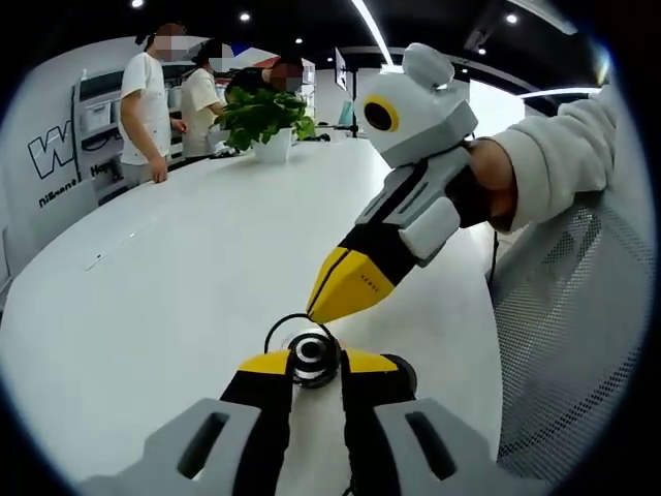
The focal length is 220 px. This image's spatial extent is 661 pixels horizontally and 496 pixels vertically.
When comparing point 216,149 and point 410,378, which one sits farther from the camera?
point 216,149

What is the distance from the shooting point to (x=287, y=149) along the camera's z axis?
73.0 centimetres

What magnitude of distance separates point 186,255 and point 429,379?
0.998 ft

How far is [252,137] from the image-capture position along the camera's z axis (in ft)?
2.12

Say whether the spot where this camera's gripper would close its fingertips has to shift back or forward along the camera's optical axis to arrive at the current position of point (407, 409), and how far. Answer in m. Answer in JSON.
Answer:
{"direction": "back", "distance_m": 0.060}

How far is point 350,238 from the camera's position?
144mm

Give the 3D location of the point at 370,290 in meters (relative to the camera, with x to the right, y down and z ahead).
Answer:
(0.023, 0.020, 0.112)

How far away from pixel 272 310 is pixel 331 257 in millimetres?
82

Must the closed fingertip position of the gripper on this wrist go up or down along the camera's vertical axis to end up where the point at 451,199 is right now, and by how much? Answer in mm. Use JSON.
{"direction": "up", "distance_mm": 86}

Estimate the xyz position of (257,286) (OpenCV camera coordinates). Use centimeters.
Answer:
(-6.8, 3.5, 21.0)

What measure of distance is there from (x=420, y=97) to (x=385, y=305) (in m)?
0.17

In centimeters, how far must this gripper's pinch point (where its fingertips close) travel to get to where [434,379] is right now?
8.7

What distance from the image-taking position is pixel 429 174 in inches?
4.43

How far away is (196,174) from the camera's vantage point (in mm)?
677

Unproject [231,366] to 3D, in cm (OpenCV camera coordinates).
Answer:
(-7.0, 8.5, 13.7)

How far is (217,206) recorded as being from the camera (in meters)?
0.39

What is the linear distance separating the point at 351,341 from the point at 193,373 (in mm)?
129

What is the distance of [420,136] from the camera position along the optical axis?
0.11 meters

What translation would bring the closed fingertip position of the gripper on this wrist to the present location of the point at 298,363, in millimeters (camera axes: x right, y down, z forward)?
(-20, 11, 8)

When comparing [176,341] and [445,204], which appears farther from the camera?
[176,341]

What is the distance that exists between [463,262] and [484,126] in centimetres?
576.2

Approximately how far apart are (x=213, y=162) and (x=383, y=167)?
29.65 inches

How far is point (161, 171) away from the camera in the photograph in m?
0.65

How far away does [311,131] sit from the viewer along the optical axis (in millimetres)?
668

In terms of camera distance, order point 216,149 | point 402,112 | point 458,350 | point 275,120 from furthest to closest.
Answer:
point 216,149
point 275,120
point 458,350
point 402,112

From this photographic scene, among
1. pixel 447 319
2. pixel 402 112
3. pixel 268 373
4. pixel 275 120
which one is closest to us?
pixel 268 373

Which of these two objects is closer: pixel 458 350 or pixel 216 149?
pixel 458 350
